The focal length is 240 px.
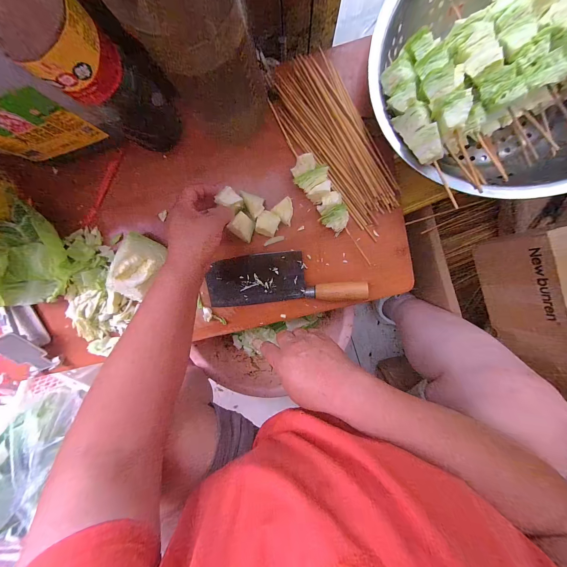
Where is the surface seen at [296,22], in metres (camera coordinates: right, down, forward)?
(0.018, -0.371, 0.347)

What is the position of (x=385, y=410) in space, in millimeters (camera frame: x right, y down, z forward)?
(103, 128, 246)

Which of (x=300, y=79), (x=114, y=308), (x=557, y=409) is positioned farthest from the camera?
(x=114, y=308)

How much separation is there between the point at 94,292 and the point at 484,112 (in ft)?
2.109

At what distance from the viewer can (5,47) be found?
7.47 inches

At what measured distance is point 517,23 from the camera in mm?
287

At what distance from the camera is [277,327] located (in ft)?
2.115

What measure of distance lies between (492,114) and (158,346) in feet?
1.636

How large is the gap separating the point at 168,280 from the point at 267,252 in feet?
0.568

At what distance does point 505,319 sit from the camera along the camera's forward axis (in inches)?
15.59

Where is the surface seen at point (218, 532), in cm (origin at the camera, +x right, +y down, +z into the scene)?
(-4.9, 19.0, 18.6)

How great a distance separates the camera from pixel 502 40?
299 mm

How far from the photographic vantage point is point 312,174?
14.42 inches

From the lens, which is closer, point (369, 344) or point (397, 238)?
point (397, 238)

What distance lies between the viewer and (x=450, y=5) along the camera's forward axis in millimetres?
361

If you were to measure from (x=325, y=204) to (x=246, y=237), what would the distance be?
13.3 cm

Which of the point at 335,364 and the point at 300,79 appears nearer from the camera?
the point at 335,364

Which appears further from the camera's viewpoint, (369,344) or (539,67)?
(369,344)

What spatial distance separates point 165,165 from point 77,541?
0.445 m

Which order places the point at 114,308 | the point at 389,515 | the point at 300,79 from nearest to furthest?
the point at 389,515, the point at 300,79, the point at 114,308

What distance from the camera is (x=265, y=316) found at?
436 millimetres

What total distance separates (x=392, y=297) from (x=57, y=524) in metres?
0.606

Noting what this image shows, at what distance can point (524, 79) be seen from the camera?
0.287 meters
